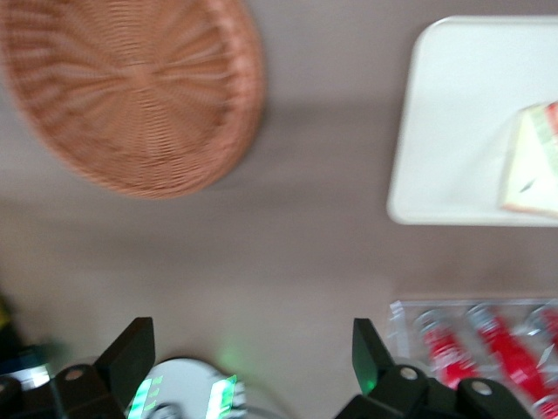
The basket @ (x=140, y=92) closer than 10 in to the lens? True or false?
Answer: False
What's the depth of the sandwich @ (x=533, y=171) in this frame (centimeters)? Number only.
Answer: 46.7
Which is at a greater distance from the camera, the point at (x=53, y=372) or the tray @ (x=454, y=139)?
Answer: point at (x=53, y=372)
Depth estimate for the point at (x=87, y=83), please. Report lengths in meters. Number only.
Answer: 0.420
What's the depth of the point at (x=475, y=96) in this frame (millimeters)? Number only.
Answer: 425
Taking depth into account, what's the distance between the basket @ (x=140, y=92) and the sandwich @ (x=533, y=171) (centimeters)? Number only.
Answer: 53.7
